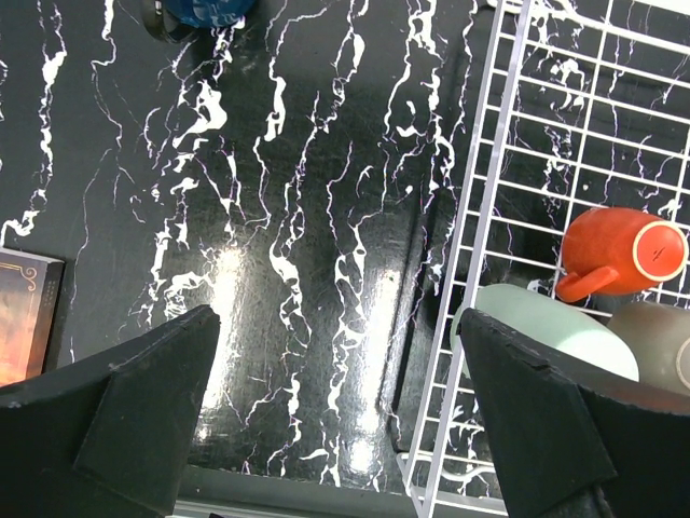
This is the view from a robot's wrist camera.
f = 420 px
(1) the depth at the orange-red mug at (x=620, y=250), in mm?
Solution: 267 mm
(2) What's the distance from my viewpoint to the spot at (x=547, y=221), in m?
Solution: 0.359 m
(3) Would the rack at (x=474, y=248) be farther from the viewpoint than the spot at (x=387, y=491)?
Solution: no
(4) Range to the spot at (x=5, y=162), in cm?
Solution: 32.6 cm
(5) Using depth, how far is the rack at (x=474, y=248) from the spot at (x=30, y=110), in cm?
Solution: 35.1 cm
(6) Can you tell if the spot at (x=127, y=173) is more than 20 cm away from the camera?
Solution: yes
